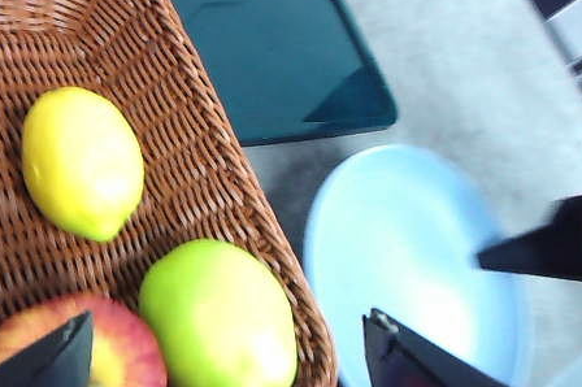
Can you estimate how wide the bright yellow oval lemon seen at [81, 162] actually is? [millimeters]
My estimate is 57 mm.

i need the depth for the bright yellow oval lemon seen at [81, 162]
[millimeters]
Around 273 mm.

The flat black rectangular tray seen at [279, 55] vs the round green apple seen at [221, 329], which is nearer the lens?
Going with the round green apple.

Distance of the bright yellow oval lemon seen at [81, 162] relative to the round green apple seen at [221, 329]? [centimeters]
Close to 10 cm.

